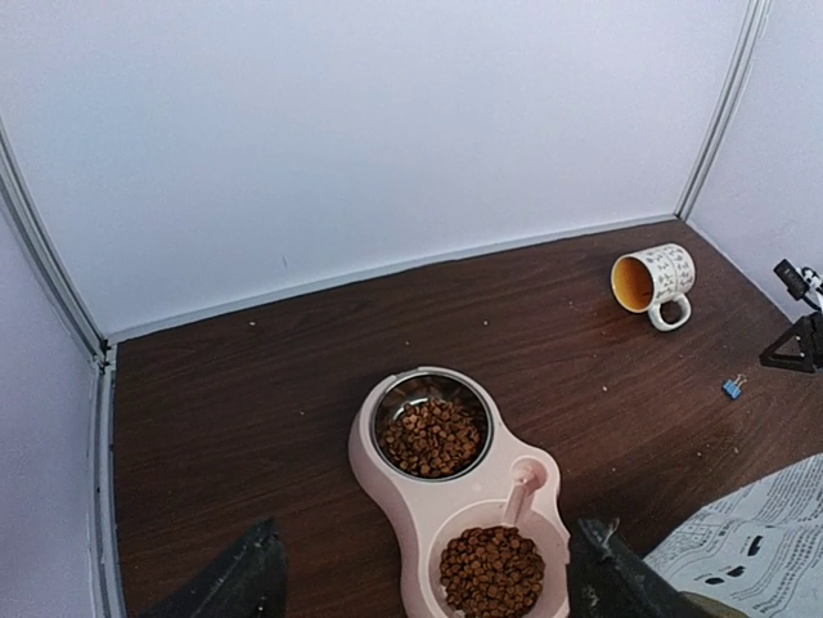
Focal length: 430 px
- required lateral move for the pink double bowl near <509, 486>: right
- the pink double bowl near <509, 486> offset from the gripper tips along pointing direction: 0.209m
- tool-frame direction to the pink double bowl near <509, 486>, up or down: down
